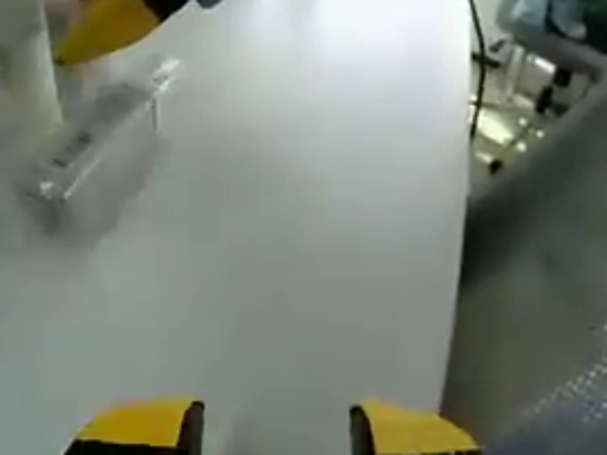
> How far away does the spot at x=86, y=151 sit from the point where this was shot?
1) 39 cm
2) 19 cm
3) 9 cm
2)
> Compute the norm of the vector from the white table located at x=281, y=256 to the spot at x=66, y=149.
1) 11 cm
2) 23 cm
1)
> What distance is the white table located at x=281, y=256 from the camera at?
1) 13 cm
2) 20 cm
2)
> How far off is the spot at x=66, y=149 from whoever took this picture?
1) 41 cm
2) 4 cm
3) 9 cm
4) 19 cm
4)
> Which is the closer of the two, the spot at x=133, y=81 or the spot at x=303, y=393?
1) the spot at x=133, y=81
2) the spot at x=303, y=393
2)
> For this image, is the spot at x=258, y=101 less than 20 cm away from the camera?
1) No
2) Yes
1)
